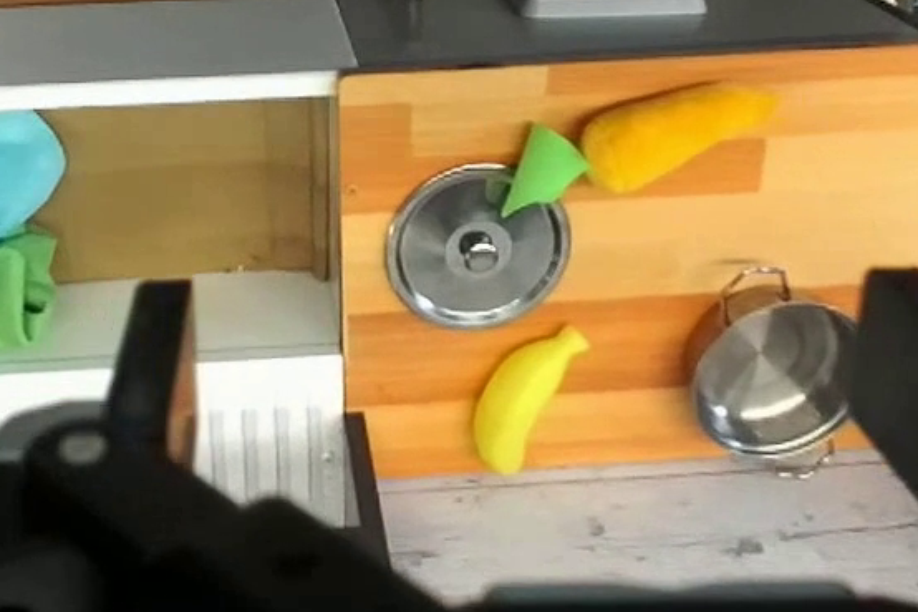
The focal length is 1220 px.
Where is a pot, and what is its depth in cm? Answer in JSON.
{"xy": [769, 378], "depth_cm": 69.7}
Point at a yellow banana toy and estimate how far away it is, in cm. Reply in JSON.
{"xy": [526, 397], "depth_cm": 69.0}
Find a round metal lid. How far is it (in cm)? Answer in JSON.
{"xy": [476, 246], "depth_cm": 66.3}
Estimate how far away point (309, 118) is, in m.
0.713
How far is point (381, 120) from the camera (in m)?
0.638
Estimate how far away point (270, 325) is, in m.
0.714
